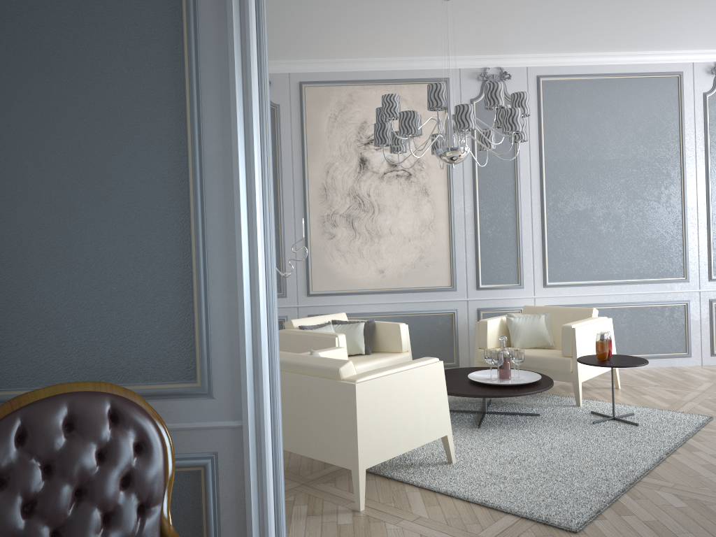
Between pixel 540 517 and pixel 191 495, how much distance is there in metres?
1.52

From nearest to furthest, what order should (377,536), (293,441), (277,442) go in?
(277,442) → (377,536) → (293,441)

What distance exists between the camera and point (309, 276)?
17.4ft

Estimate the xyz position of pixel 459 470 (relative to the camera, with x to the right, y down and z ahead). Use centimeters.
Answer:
(50, 106, 308)

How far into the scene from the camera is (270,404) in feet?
5.82

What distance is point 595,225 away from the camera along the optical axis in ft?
17.8

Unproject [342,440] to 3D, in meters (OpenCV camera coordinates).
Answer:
(-0.07, 0.81, 2.75)

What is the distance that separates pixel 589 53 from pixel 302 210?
2.80 m

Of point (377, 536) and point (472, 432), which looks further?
point (472, 432)

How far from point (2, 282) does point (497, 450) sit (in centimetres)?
260

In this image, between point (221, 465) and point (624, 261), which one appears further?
point (624, 261)

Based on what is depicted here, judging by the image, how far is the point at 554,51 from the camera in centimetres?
524

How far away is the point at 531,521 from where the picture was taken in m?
2.51

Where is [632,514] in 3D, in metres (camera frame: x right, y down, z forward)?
(1.13, 1.05, 2.55)

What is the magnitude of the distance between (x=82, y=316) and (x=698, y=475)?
2.82 metres

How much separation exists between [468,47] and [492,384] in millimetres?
2756

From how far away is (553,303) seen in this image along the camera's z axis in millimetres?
5407

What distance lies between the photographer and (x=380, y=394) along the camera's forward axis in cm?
282

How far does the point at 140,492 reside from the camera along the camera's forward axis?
149 cm

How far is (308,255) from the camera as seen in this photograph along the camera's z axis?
17.4ft

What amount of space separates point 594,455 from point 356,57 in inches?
141

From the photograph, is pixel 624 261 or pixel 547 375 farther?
pixel 624 261

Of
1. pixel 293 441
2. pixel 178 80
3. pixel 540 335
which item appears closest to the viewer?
pixel 178 80
